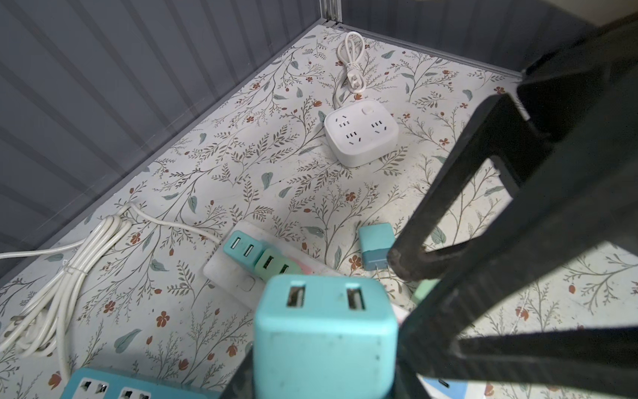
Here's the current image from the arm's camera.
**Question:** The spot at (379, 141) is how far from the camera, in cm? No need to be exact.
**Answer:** 36

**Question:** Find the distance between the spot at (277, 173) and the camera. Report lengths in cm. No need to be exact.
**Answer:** 40

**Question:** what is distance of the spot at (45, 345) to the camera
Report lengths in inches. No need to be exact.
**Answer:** 12

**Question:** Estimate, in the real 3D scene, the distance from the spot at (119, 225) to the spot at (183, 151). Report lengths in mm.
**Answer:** 152

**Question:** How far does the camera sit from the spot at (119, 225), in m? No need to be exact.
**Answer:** 0.37

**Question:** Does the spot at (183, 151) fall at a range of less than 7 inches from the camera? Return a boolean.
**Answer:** false

